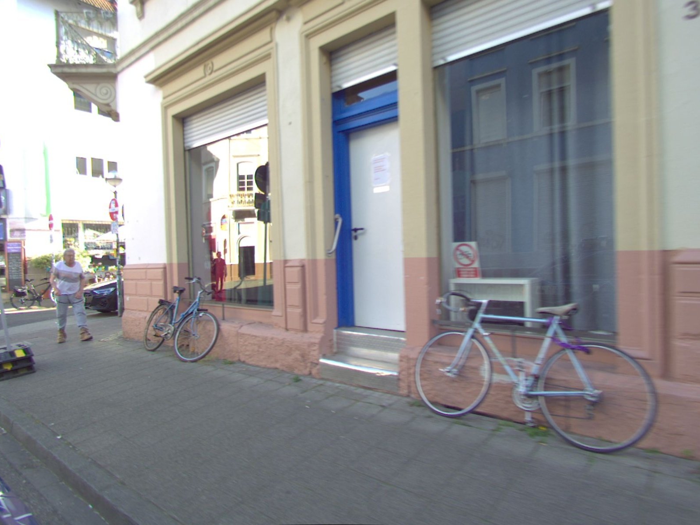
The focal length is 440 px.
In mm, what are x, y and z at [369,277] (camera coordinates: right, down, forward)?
(200, 158, 4703)

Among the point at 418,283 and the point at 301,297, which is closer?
the point at 418,283

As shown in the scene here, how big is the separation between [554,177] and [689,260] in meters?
1.31

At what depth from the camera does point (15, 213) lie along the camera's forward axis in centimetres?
1731

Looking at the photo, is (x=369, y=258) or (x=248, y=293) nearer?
(x=369, y=258)

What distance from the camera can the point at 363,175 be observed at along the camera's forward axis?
4737 millimetres

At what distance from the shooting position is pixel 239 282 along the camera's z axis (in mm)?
6383

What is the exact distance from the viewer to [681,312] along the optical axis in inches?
108

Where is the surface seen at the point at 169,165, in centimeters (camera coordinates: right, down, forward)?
(-270, -142, 644)

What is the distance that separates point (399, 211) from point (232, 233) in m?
3.01

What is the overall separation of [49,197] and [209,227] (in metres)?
14.5

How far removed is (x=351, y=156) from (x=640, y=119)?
105 inches

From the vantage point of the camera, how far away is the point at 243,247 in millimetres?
6338

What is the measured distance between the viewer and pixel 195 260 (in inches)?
266

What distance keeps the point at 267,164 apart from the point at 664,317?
3881mm

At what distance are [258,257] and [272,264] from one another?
0.85 m

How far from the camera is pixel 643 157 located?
3475 millimetres

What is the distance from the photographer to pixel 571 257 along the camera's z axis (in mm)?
3732

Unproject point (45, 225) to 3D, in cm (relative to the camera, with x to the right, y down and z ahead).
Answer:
(-1283, -150, 1791)

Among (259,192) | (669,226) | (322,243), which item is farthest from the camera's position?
(259,192)

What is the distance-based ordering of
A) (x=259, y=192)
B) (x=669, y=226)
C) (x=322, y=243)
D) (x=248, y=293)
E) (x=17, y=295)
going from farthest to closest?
(x=17, y=295)
(x=259, y=192)
(x=248, y=293)
(x=322, y=243)
(x=669, y=226)

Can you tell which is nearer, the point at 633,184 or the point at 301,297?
the point at 633,184

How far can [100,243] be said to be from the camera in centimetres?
2000
